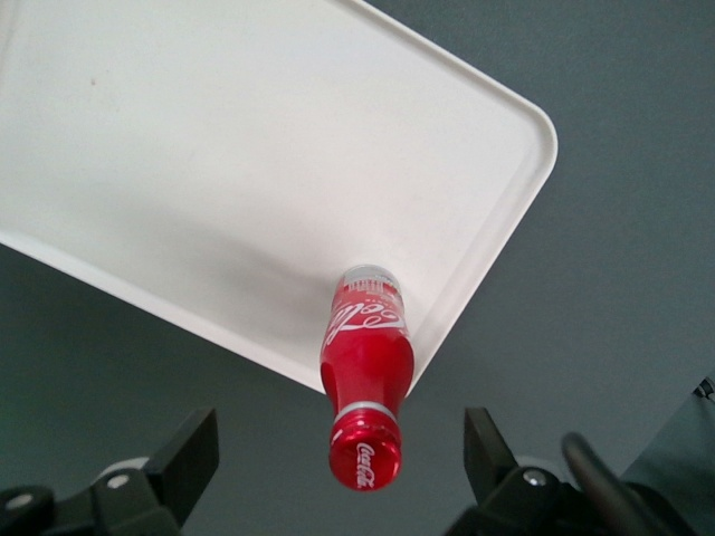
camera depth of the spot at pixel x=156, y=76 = 10.1in
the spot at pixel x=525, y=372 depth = 12.0in
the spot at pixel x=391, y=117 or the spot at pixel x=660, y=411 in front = the spot at pixel x=391, y=117
